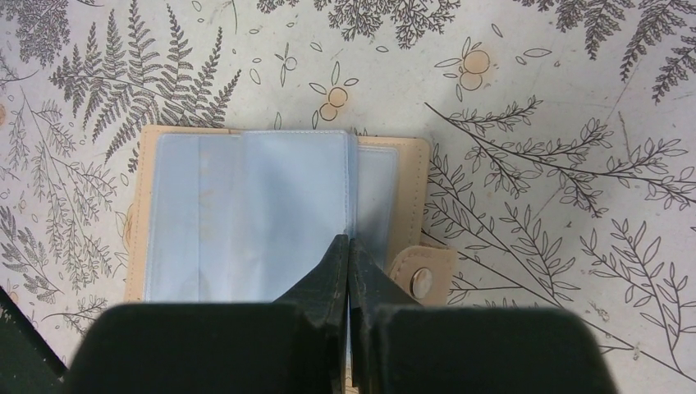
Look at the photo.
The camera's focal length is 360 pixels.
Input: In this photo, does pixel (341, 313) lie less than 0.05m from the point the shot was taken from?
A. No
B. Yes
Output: A
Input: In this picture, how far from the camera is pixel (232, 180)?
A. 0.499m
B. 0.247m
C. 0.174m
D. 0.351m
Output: C
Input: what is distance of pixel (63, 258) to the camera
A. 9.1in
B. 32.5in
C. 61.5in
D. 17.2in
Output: A
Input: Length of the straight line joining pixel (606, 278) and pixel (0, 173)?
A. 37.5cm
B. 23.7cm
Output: A
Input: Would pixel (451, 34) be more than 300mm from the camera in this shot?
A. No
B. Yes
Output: A
